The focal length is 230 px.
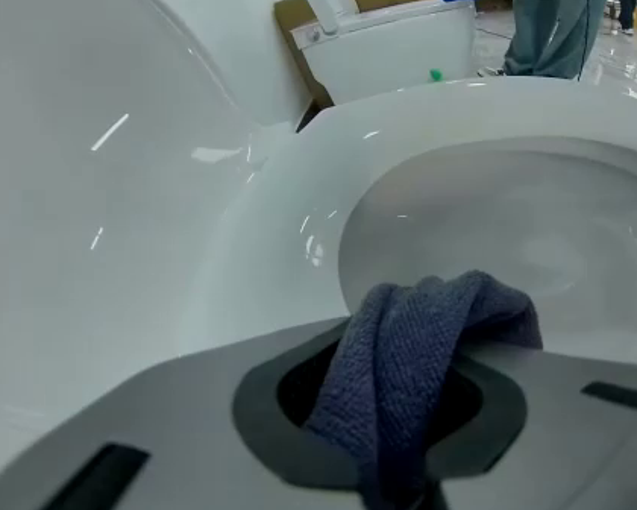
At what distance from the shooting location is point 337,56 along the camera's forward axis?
25.46 inches

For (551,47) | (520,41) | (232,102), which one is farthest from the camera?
(520,41)

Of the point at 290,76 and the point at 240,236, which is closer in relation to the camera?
the point at 240,236

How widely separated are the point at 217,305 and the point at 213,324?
0.042 ft

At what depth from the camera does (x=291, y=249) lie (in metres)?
0.172

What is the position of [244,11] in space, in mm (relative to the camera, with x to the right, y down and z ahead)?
(-369, -944, 619)

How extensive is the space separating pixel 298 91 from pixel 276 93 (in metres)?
0.217

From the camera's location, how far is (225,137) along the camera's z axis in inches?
8.72

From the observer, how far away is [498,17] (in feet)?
3.512

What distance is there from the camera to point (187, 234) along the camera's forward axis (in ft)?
0.620

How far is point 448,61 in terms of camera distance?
1.774ft

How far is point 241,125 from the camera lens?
236mm

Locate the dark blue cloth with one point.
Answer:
(419,348)

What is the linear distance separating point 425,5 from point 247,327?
1008 mm

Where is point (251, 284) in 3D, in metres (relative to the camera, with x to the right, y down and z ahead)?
(-0.046, 0.020, 0.160)

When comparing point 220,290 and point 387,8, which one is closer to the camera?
point 220,290

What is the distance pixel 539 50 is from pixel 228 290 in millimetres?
1232

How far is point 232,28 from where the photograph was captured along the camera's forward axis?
0.596m
